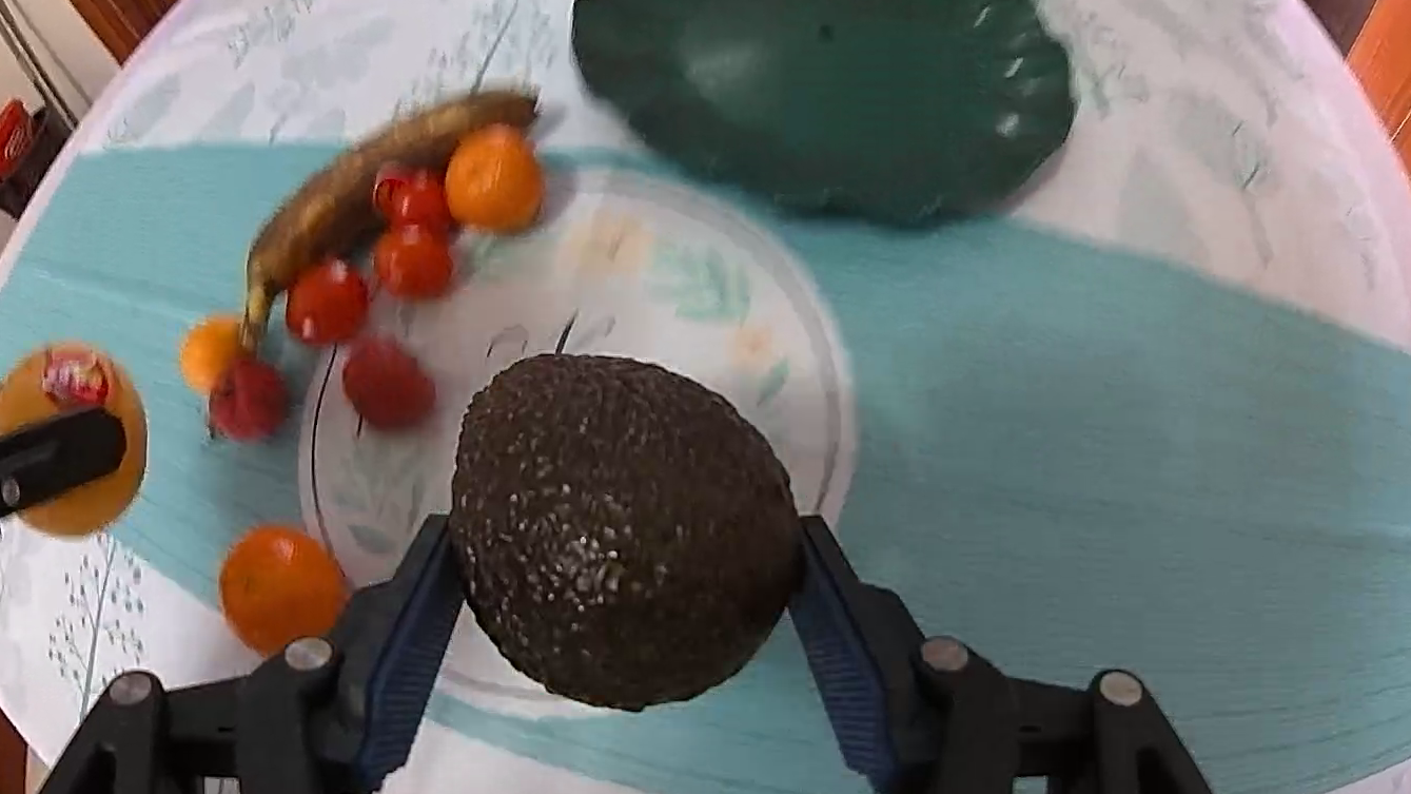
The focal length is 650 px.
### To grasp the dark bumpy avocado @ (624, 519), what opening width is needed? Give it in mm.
60

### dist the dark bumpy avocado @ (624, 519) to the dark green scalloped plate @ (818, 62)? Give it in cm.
25.1

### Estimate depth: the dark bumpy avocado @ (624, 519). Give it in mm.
94

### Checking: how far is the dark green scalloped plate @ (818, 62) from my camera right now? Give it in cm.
26.6

